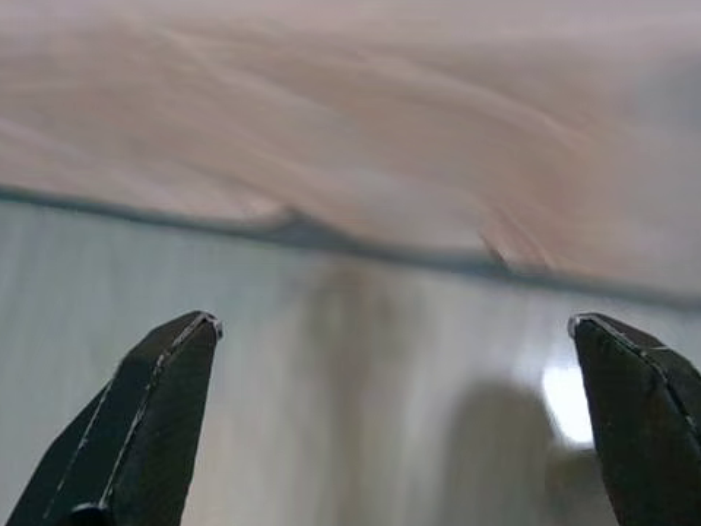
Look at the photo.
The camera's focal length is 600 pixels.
The z-distance from the camera to the point at [342, 67] is 248mm.
The z-distance from the camera to the point at [659, 415] is 80mm.
The z-distance from the camera to the point at [102, 466] is 68mm.
The z-distance from the camera to the point at [158, 379] is 81mm.
